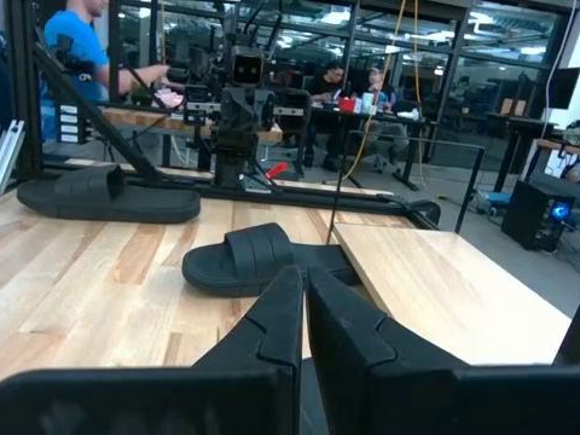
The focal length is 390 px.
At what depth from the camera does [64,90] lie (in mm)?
668

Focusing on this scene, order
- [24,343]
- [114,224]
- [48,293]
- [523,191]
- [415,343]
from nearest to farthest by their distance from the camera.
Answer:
[415,343] → [24,343] → [48,293] → [114,224] → [523,191]

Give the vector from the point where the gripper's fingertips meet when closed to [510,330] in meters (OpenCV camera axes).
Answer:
(0.202, 0.089, 0.268)

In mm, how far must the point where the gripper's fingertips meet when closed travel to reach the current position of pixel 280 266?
335

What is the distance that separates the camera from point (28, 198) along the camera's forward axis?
0.56m

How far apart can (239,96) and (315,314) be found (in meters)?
0.52

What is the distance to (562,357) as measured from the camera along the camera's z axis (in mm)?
355

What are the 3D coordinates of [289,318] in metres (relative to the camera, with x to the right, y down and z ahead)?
(0.000, 0.019, 0.074)

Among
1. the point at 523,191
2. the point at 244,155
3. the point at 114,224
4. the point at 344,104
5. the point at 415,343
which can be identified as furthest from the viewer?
the point at 344,104

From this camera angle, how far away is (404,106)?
438.1 centimetres

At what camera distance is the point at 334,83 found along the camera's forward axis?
4.38m

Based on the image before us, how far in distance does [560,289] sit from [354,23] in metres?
3.27

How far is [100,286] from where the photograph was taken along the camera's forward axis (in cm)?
41.8

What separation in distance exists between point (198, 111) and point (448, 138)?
14.943ft

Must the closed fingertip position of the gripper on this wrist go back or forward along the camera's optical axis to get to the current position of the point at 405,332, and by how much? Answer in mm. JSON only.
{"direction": "back", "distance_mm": 40}

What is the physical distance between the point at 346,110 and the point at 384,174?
961 mm

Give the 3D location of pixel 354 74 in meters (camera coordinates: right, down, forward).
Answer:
(0.719, -1.599, 4.401)

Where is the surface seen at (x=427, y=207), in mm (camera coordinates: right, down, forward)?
(276, -21, 804)

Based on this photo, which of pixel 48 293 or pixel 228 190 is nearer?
pixel 48 293

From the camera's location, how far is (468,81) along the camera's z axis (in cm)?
450.0

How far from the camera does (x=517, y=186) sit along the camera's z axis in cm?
340.2

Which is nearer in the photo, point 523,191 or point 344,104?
point 523,191

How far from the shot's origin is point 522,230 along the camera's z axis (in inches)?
129.21

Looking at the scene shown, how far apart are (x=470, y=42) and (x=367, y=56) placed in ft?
3.84

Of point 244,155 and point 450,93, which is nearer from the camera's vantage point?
point 244,155

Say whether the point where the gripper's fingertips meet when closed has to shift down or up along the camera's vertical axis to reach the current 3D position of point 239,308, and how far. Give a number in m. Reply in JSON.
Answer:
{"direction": "down", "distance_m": 0.080}

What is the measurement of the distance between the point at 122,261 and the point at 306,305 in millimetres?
438
